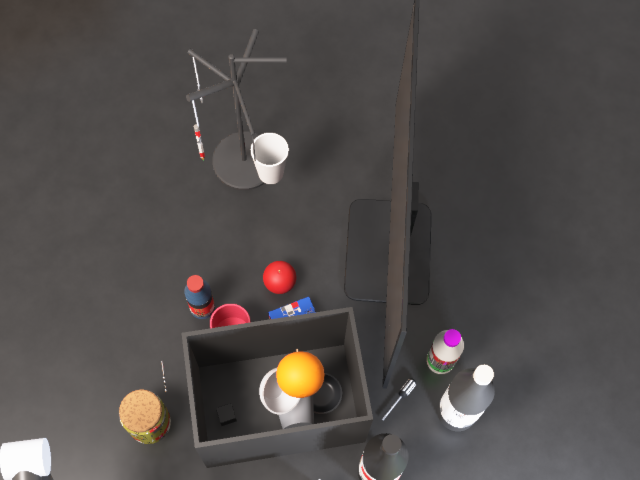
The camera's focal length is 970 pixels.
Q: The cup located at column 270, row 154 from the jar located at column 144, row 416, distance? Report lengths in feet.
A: ~1.8ft
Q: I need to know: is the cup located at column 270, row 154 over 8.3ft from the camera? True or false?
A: false
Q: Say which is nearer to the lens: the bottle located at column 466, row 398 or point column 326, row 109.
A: the bottle located at column 466, row 398
